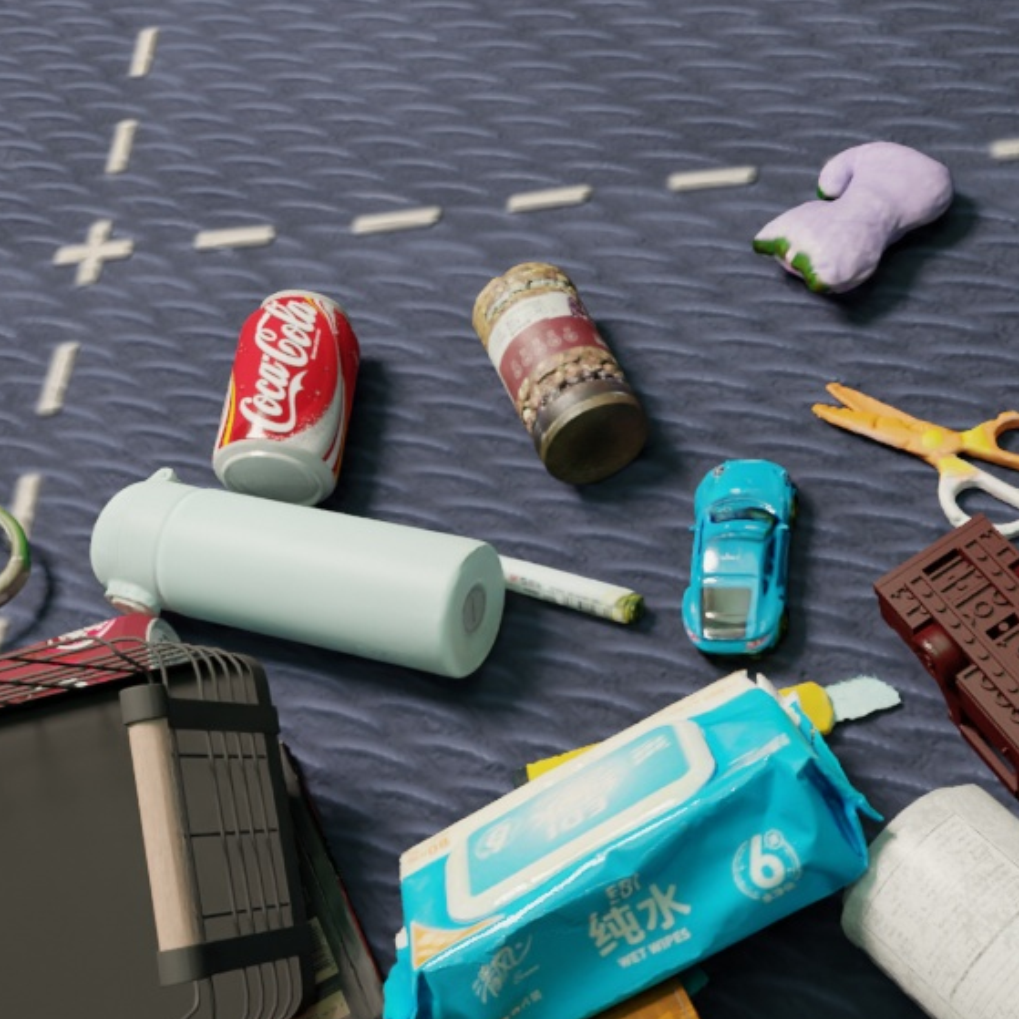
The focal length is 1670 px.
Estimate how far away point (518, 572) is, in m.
0.801
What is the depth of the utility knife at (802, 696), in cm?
73.3
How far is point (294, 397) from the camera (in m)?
0.839
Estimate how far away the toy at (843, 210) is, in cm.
84.8
